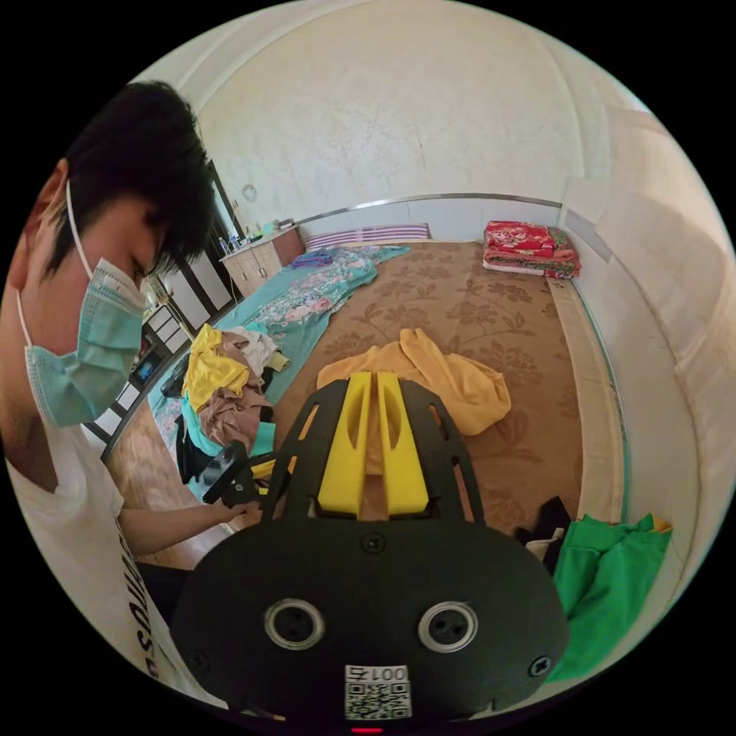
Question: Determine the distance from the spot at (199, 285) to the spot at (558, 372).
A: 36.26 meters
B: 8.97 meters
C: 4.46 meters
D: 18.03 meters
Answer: C

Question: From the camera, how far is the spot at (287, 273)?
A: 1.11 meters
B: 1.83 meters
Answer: B

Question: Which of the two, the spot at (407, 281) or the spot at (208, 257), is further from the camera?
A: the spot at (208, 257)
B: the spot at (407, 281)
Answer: A

